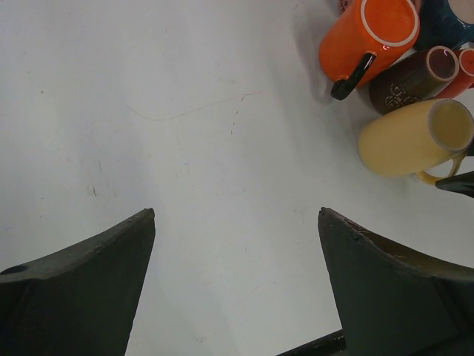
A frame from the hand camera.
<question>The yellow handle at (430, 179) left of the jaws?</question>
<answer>No.</answer>
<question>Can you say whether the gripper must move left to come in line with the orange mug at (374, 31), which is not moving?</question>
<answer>No.</answer>
